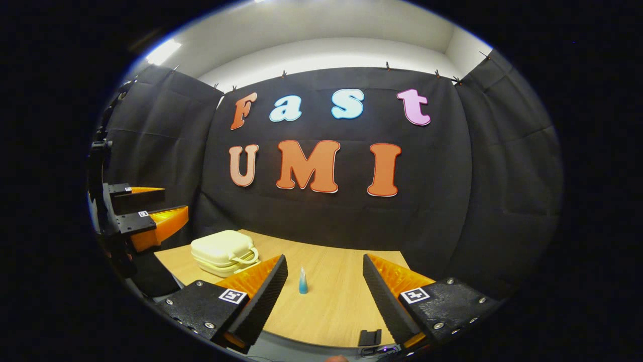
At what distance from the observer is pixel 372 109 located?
737mm

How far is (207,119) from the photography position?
101.5 centimetres

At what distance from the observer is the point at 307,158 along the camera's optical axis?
2.770 feet

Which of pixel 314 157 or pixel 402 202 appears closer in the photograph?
pixel 402 202

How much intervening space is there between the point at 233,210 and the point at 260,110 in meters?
0.832

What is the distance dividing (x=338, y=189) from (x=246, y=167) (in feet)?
2.059

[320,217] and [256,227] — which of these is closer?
[320,217]

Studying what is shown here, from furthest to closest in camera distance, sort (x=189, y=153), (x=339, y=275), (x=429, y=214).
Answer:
(x=189, y=153)
(x=429, y=214)
(x=339, y=275)

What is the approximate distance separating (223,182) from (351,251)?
1027 mm

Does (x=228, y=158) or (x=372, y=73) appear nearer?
(x=372, y=73)

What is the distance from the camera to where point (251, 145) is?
946 mm

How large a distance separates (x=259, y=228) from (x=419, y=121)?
3.977 ft

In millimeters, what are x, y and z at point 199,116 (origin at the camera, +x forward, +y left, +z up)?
(917, 1049, 661)

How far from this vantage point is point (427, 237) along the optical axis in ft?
2.281

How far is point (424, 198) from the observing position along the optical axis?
0.703 meters

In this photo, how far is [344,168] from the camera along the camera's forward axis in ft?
2.613

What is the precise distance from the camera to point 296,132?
86.6 cm

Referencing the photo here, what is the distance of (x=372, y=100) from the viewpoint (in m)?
0.737

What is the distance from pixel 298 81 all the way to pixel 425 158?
0.980 m

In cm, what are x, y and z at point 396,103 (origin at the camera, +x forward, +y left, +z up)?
(69.7, -38.9, 50.4)

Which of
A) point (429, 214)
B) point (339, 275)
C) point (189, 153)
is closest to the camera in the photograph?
point (339, 275)

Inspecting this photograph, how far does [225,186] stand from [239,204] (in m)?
0.198

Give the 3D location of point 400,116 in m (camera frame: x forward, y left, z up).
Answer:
(0.696, -0.398, 0.405)
